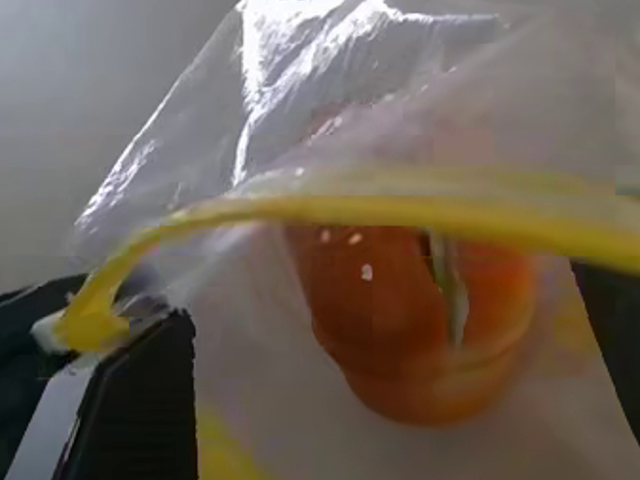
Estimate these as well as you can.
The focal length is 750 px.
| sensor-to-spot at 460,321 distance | 0.13 metres |
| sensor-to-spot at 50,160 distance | 0.31 metres |
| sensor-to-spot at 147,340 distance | 0.09 metres |
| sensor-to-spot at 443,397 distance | 0.14 metres |
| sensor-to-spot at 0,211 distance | 0.31 metres |
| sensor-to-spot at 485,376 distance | 0.14 metres |
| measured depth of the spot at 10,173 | 0.32 metres |
